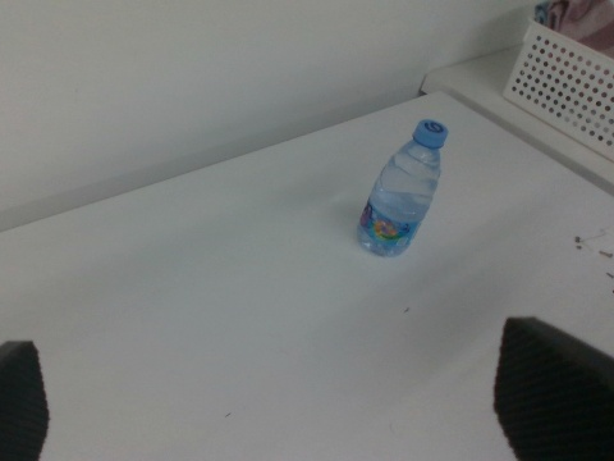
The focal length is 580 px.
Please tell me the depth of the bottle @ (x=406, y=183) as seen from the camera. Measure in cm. Roughly 60.0 centimetres.
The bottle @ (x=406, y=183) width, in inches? Roughly 2.4 inches.
